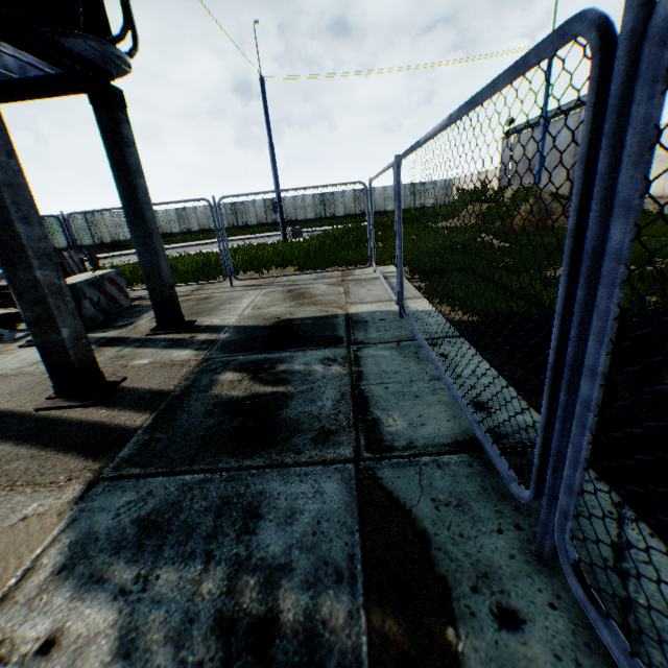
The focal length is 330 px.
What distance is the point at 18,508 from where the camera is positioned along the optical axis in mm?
2234

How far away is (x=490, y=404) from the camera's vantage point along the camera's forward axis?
281 centimetres

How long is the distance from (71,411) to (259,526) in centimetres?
269

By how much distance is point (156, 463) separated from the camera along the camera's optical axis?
8.27ft

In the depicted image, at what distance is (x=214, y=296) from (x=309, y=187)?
134 inches

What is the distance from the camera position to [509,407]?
108 inches

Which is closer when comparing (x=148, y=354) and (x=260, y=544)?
(x=260, y=544)

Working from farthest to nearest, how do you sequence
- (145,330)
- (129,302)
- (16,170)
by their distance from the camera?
(129,302), (145,330), (16,170)

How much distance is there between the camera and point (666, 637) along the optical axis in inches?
50.9

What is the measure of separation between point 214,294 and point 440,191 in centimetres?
3934

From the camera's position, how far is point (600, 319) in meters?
1.07

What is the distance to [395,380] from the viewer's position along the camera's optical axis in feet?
11.0

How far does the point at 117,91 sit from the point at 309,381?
474cm

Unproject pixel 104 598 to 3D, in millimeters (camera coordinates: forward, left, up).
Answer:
(1635, 1121, -1295)

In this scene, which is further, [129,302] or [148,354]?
[129,302]

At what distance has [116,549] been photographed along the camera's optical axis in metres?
1.88

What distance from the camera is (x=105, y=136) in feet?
15.0

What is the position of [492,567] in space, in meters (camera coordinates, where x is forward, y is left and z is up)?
(1.59, -0.76, -1.11)

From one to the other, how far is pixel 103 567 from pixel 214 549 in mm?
585

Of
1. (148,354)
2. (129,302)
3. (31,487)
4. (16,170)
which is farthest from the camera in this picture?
(129,302)

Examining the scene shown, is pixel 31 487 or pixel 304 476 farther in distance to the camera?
pixel 31 487

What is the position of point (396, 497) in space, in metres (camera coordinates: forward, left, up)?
(2.02, -0.38, -0.99)

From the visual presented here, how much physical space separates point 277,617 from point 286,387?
207 centimetres
